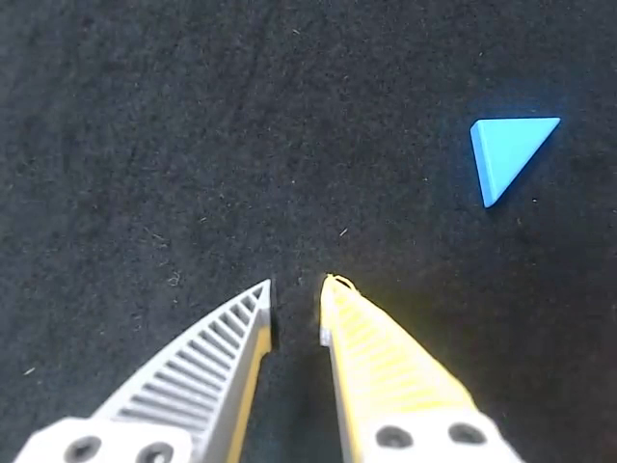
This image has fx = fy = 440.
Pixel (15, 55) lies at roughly 18.1 centimetres from the camera.
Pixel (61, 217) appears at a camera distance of 16.2 centimetres.
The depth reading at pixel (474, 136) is 17.2 centimetres.
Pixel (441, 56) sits 18.7 centimetres from the camera.
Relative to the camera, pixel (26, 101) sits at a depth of 17.5 centimetres.
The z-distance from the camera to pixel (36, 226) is 16.0 centimetres.
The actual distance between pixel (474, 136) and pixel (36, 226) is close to 16.8 centimetres.
